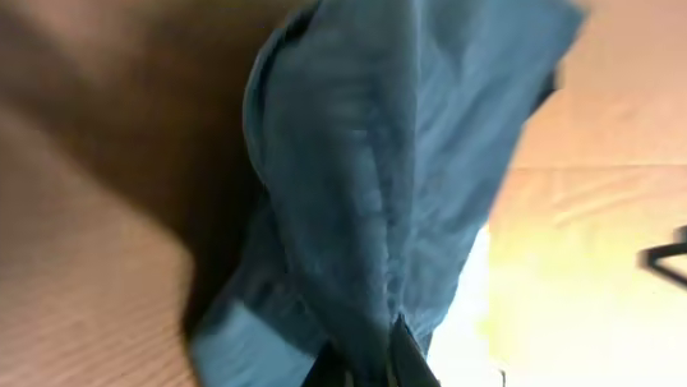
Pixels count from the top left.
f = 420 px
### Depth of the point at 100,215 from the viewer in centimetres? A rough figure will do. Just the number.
14

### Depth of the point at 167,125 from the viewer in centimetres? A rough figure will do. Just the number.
16

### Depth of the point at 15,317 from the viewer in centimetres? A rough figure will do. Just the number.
12

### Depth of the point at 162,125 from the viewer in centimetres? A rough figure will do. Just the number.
16

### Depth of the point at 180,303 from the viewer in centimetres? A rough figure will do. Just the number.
17

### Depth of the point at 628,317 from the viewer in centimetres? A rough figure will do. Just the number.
70

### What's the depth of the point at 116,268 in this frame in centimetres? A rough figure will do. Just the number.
14

